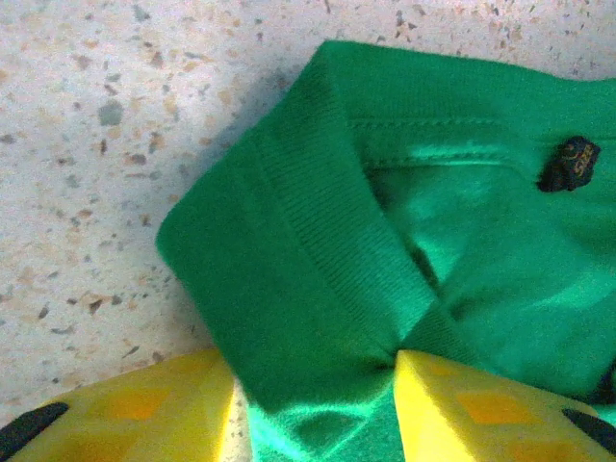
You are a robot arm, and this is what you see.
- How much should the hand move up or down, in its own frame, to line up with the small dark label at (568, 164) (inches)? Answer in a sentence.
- The TCP, moving up or down in the gripper's frame to center on the small dark label at (568, 164), needs to go 1.5 in up.
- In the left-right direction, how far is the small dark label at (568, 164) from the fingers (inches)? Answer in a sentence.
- Laterally, the small dark label at (568, 164) lies away from the gripper tips by 3.2 in right.
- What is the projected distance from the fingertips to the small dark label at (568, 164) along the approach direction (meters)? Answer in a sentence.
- The remaining forward travel before the fingers are even with the small dark label at (568, 164) is 0.048 m.
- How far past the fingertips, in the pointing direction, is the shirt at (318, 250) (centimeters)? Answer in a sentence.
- Counting only the direction the gripper points, the shirt at (318, 250) is ahead of the jaw tips by 0.6 cm.
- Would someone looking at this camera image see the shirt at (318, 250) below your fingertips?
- No.
